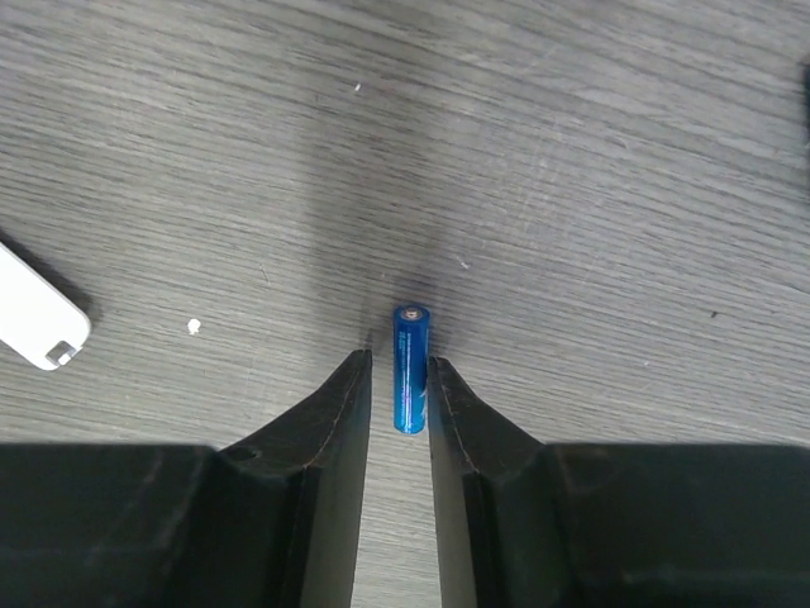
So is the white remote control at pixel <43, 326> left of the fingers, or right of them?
left
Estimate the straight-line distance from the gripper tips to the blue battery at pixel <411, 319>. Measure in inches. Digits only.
0.7
